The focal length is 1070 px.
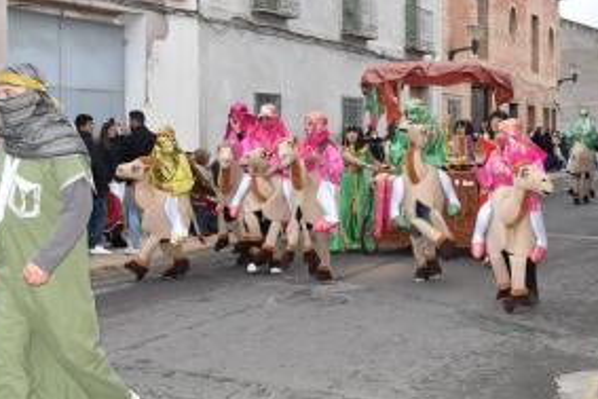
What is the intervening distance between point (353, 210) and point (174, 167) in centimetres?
300

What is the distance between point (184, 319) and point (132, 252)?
17.0 ft

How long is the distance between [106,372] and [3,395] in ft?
1.53

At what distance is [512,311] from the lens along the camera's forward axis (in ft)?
29.9

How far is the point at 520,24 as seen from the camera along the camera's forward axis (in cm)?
3619

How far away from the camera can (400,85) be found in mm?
16121

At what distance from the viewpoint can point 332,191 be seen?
36.3 feet

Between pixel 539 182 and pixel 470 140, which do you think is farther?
pixel 470 140

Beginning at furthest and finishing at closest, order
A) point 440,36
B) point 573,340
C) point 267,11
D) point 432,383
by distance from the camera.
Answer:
point 440,36, point 267,11, point 573,340, point 432,383

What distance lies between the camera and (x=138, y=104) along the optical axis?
16.8m

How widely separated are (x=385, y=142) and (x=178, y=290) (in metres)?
6.32

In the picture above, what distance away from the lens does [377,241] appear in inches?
523

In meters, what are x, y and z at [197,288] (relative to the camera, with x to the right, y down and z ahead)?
(-0.97, 0.85, 10.51)

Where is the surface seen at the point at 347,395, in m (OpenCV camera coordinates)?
(0.29, 1.14, 6.26)

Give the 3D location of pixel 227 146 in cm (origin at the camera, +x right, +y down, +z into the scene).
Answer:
(-79, -59, 1213)

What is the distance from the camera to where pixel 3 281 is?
5.15 m

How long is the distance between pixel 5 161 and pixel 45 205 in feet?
1.00

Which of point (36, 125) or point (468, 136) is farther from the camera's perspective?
point (468, 136)

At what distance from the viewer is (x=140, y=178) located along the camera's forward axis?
1105 cm

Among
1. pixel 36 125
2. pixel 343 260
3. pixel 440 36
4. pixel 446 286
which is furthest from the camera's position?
pixel 440 36

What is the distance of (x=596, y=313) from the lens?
30.3 feet

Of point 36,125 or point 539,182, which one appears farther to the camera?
point 539,182

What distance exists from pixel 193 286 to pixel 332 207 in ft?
5.22
